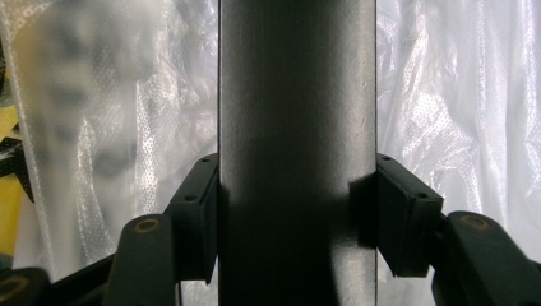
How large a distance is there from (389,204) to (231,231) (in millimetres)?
46

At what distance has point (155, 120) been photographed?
121 mm

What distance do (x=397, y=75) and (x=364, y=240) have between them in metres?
0.08

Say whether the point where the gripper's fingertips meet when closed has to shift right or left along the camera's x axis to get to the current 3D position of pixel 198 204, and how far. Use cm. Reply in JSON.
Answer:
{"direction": "left", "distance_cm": 2.7}

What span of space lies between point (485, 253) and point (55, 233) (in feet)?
0.43

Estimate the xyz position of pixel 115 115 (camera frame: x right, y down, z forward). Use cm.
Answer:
(-6.3, -1.6, 11.3)

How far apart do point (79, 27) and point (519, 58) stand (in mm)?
172

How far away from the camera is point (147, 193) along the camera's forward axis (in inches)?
4.71

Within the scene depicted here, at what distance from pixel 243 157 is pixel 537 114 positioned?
11.5cm

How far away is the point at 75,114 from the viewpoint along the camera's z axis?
104 mm

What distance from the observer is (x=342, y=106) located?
0.273 feet

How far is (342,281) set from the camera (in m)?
0.08

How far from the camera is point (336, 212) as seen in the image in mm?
82

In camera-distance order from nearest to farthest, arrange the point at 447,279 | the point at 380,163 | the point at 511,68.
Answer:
the point at 447,279, the point at 380,163, the point at 511,68

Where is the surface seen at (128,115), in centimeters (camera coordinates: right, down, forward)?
(-5.9, -1.6, 11.6)

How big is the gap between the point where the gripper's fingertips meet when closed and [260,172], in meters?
0.03

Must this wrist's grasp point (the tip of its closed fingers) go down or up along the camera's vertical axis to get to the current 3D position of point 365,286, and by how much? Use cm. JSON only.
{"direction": "down", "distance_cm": 3.1}

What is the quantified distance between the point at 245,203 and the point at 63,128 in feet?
0.25

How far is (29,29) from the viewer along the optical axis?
94mm

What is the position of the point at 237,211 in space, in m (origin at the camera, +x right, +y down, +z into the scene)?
(-0.009, 0.017, 0.082)

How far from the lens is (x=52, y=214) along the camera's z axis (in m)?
0.10

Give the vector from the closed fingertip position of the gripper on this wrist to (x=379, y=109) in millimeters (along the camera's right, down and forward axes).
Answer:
(39, -28, 9)

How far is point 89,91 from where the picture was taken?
107 mm

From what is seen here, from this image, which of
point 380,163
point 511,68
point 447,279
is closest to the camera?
point 447,279

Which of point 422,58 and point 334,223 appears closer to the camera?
point 334,223

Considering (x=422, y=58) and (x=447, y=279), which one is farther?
(x=422, y=58)
